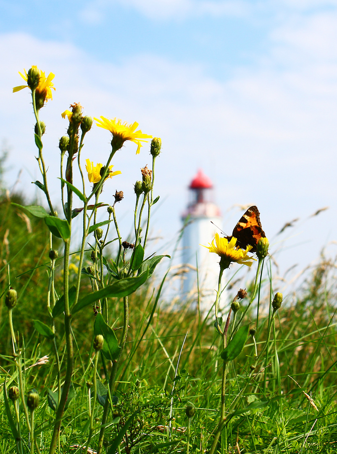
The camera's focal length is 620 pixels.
The butterfly at x=248, y=230 appears at a camera distance of 440 mm.
The yellow daisy-like bloom at x=122, y=132 appears at a camera distance of 346 mm.
Pixel x=121, y=272 appears at a camera distance of 369 mm.
